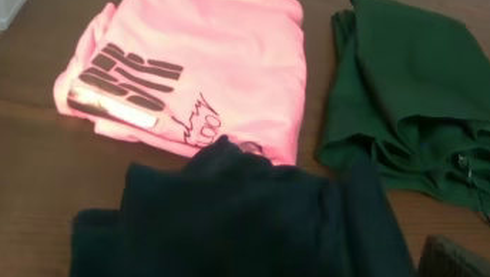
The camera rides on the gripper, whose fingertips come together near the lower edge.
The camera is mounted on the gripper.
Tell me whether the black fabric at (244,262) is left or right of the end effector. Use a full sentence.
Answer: Aligning the TCP with the black fabric at (244,262) requires a shift to the right.
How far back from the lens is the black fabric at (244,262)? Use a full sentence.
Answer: The camera sees the black fabric at (244,262) at a depth of 0.243 meters.
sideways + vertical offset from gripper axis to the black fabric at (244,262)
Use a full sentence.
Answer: The in-plane displacement from the gripper axis to the black fabric at (244,262) amounts to 0.029 meters right and 0.107 meters down.
